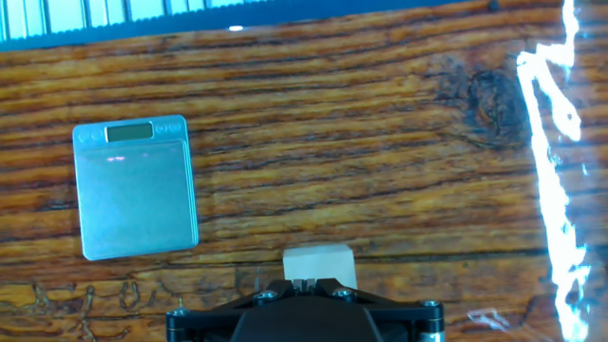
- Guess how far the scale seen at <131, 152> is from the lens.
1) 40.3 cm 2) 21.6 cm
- 1)
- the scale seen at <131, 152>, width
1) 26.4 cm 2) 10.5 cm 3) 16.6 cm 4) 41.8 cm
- 2)
